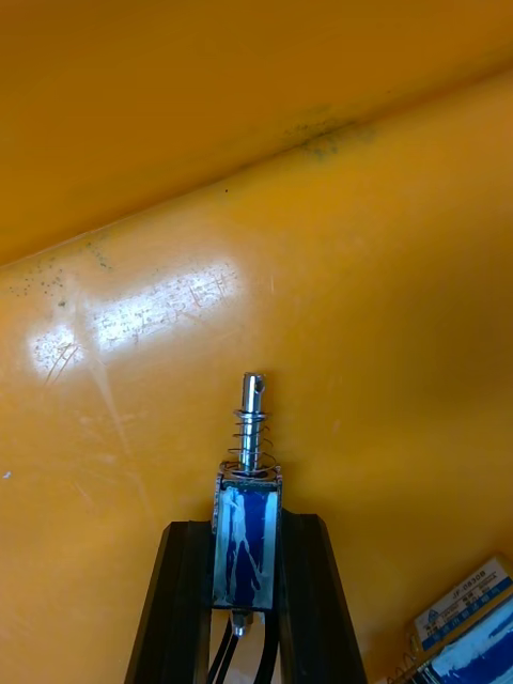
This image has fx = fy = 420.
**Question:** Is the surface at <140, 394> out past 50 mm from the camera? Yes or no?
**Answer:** Yes

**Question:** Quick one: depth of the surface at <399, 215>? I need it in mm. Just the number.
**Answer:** 103

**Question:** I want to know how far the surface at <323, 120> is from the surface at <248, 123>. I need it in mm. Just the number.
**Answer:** 20

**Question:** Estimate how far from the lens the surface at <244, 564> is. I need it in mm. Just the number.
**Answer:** 91

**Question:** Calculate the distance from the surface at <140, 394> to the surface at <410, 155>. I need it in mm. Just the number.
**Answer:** 91

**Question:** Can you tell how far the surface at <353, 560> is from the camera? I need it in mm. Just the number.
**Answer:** 104

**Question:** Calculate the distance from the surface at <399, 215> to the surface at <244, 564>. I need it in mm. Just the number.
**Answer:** 89

